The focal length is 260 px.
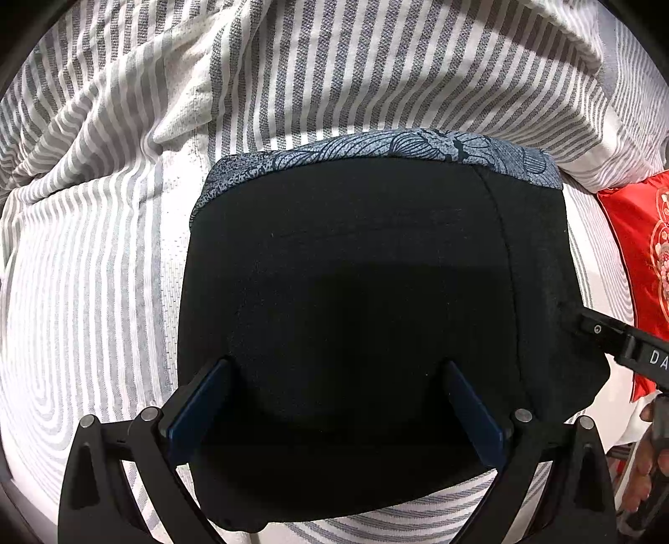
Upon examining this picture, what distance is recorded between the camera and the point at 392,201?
114 mm

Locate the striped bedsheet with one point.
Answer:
[105,293]

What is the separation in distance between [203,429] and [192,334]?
0.050 meters

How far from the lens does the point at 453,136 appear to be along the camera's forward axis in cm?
12.3

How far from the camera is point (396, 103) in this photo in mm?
179

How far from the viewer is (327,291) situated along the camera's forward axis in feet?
0.347

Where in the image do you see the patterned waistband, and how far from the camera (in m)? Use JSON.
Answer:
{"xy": [397, 147], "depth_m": 0.121}

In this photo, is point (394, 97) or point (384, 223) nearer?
point (384, 223)

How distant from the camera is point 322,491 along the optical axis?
0.091m

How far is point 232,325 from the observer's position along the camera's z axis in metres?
0.105

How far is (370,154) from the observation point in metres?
0.121

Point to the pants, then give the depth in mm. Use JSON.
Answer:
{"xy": [356, 293], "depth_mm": 105}

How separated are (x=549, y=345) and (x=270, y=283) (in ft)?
0.494

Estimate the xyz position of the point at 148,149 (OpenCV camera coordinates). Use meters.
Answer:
(-0.169, -0.122, 0.162)

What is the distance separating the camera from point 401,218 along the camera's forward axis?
11.2cm

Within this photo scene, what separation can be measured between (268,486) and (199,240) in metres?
0.130

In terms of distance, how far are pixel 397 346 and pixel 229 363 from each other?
70 mm

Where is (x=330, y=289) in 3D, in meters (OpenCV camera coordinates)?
(-0.002, 0.002, 0.106)

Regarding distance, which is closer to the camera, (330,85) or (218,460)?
(218,460)

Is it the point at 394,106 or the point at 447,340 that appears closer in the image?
the point at 447,340
